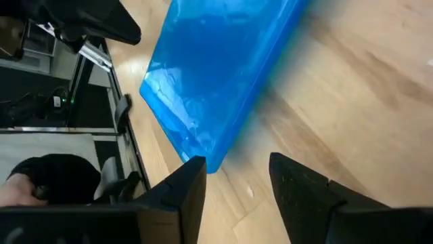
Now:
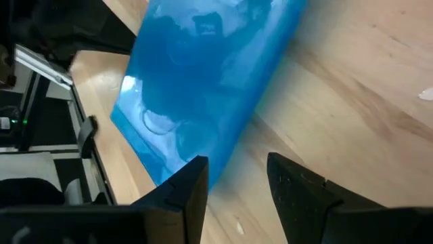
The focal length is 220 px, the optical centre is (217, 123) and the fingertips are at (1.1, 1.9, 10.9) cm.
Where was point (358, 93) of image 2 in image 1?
[368, 64]
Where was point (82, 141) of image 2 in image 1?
[117, 117]
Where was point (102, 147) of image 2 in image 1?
[135, 122]
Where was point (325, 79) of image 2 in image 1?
[337, 51]
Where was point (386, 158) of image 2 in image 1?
[391, 125]
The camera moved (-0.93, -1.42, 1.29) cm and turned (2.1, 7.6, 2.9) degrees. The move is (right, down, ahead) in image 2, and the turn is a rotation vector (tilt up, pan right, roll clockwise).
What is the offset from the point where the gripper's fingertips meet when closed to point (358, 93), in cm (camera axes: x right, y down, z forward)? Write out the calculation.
In image 1: (368, 64)
Lens distortion: small
With the camera's turn undone = (368, 64) rotated by (-2.1, -7.6, -2.9) degrees = (325, 70)
Disparity in x = 325 - 358 = -33 px
Pixels from centre = 325 - 217 = 108 px
Depth = (focal length * move right - pixels from centre * move ahead) / disparity = (220 * (-0.93) - 108 * 1.29) / (-33) = (-204.6 - 139.32) / (-33) = -343.92 / (-33) = 10.4 cm
Right of the camera = (x - centre x) * depth / focal length = (358 - 217) * 10.4 / 220 = 6.7 cm
Down from the camera = (y - centre y) * depth / focal length = (93 - 123) * 10.4 / 220 = -1.4 cm
From the fingertips = (right, down, depth) - fingertips = (6.7, -1.4, 10.4) - (1.1, 1.9, 10.9) = (5.6, -3.3, -0.5) cm
Would the fingertips close on that exact spot? no
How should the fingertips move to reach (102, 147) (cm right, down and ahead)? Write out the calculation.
In image 1: (135, 122)
Lens distortion: small
With the camera's turn undone = (135, 122) rotated by (-2.1, -7.6, -2.9) degrees = (100, 135)
Disparity in y = 135 - 147 = -12 px
Pixels from centre = 135 - 123 = 12 px
Depth = (focal length * move down - pixels from centre * move ahead) / disparity = (220 * (-1.42) - 12 * 1.29) / (-12) = (-312.4 - 15.48) / (-12) = -327.88 / (-12) = 27.3 cm
Right of the camera ≈ -14.4 cm
Down from the camera ≈ 2.9 cm
From the fingertips = (right, down, depth) - fingertips = (-14.4, 2.9, 27.3) - (1.1, 1.9, 10.9) = (-15.5, 1.0, 16.4) cm
Would the fingertips close on that exact spot? no
